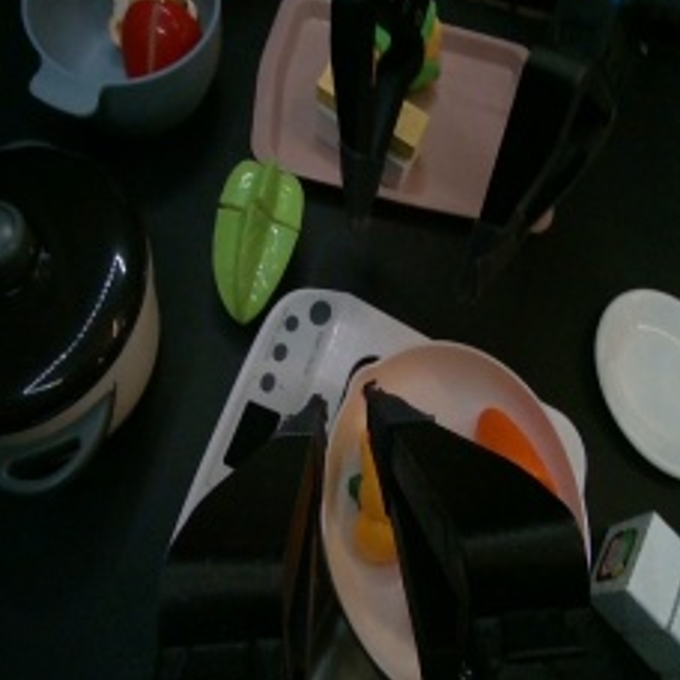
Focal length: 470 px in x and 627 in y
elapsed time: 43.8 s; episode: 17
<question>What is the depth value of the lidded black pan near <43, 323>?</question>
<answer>19.1 cm</answer>
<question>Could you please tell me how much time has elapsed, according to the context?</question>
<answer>43.8 seconds</answer>
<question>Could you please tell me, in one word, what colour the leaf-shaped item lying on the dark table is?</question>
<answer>Green</answer>
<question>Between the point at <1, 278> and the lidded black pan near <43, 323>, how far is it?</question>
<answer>2.0 cm</answer>
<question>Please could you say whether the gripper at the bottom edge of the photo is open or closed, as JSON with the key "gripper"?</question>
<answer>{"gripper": "open"}</answer>
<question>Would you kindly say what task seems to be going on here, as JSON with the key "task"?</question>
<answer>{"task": "handling toy food and cookware in a pretend kitchen"}</answer>
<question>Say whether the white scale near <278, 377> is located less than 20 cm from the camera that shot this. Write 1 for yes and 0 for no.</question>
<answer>0</answer>
